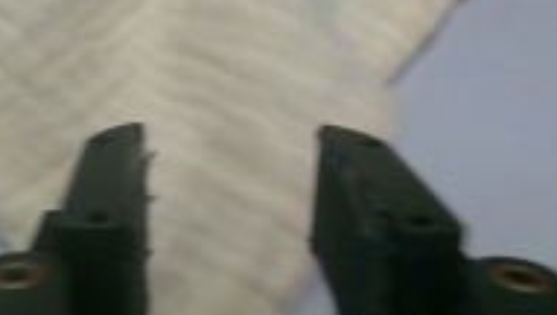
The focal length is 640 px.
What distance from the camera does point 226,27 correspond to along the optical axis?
16.8 centimetres

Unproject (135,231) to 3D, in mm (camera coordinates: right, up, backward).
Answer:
(-19, -10, -84)

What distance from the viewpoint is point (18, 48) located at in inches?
6.10

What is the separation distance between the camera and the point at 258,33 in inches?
6.62

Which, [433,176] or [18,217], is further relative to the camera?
[433,176]

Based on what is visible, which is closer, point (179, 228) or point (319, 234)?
point (319, 234)

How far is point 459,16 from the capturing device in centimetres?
19.8

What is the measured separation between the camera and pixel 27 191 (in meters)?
0.136

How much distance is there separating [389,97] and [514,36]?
0.050 meters

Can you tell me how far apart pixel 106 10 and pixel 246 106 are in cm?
4.8

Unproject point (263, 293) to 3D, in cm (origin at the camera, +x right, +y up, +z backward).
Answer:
(-0.3, -3.0, -13.8)

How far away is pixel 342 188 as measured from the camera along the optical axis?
0.316 ft

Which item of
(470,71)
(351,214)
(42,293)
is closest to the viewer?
(42,293)

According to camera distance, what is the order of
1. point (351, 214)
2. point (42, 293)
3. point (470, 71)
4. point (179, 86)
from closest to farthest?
1. point (42, 293)
2. point (351, 214)
3. point (179, 86)
4. point (470, 71)

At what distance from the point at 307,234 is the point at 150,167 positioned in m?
0.038

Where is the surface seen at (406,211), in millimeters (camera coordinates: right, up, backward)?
(16, -7, -84)

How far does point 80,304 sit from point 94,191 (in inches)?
0.65

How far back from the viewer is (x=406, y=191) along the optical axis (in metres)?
0.090

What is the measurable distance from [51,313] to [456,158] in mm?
127

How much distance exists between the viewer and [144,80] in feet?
0.522

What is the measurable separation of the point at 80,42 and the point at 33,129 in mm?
29

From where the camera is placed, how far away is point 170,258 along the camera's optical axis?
0.446ft

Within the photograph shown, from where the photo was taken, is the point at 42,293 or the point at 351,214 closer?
the point at 42,293
